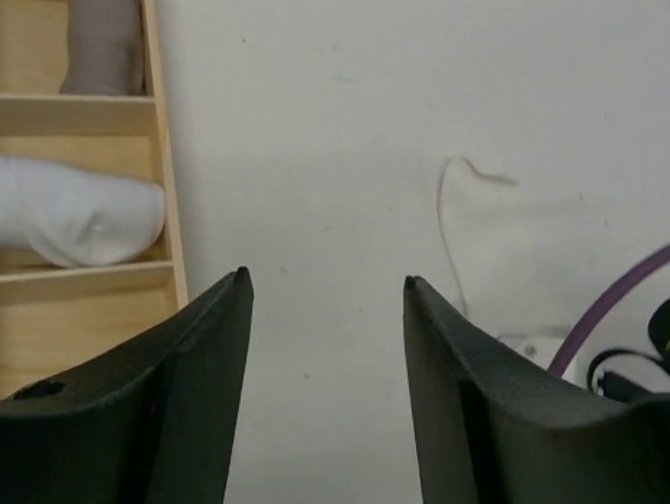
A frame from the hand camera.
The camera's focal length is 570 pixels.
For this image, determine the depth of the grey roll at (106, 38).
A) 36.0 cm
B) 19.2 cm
A) 36.0 cm
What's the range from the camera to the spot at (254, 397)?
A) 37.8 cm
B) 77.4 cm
A) 37.8 cm
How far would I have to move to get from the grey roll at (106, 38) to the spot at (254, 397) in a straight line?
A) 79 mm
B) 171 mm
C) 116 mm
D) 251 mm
D) 251 mm
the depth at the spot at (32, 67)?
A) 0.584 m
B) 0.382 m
B) 0.382 m
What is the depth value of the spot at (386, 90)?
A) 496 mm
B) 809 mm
A) 496 mm
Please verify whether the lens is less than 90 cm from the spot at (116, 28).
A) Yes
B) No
A) Yes
